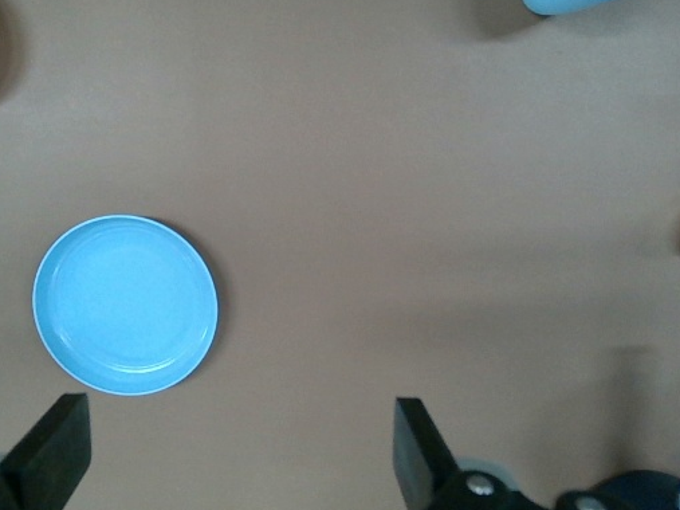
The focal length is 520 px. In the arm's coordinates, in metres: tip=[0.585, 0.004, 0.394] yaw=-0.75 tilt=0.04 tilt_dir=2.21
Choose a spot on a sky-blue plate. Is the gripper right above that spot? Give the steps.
Sky-blue plate: pixel (125, 305)
Where the gripper would land: (281, 236)
Error right in the picture ≈ -0.172 m
Error up in the picture ≈ -0.074 m
Picture right, in the arm's axes = (cos(yaw), sin(yaw)) = (cos(-0.75), sin(-0.75)) = (0.732, -0.682)
Picture up, in the arm's axes = (-sin(yaw), cos(yaw)) = (0.682, 0.732)
Move = error right × picture right + error up × picture up = -0.172 × (0.732, -0.682) + (-0.074) × (0.682, 0.732) = (-0.176, 0.063) m
Goal = tip + move = (0.585, 0.004) + (-0.176, 0.063) = (0.409, 0.067) m
Length of the move = √((-0.176)² + 0.063²) = 0.187 m
Lined up (within 0.02 m)? 0.187 ≥ 0.02, so no
